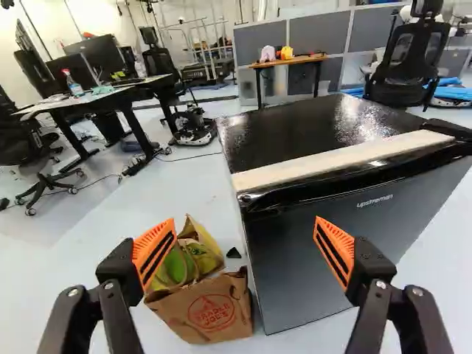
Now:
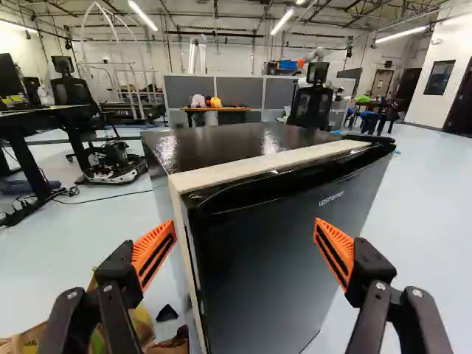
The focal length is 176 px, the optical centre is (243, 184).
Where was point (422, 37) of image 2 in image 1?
out of view
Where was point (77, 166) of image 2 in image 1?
[168, 129]
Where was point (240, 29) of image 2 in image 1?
out of view
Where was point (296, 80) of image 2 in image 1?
[397, 10]
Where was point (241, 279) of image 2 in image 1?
[282, 250]
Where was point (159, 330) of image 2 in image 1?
[228, 262]
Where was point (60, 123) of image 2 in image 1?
[153, 92]
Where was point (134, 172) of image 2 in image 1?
[209, 135]
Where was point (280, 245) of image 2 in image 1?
hidden
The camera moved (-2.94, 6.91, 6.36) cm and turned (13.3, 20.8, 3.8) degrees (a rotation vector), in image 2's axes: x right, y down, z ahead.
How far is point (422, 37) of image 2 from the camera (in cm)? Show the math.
In image 1: out of view, so can't triangulate
Depth by eye ≈ 605.3 cm
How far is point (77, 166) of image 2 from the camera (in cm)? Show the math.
In image 1: (168, 129)
Lens distortion: small
With the camera's turn undone = (168, 129) rotated by (-13.3, -20.8, -3.8) degrees = (77, 172)
Shift in y = 172 − 166 = 6 px, too small to triangulate
Depth by eye ≈ 232.6 cm
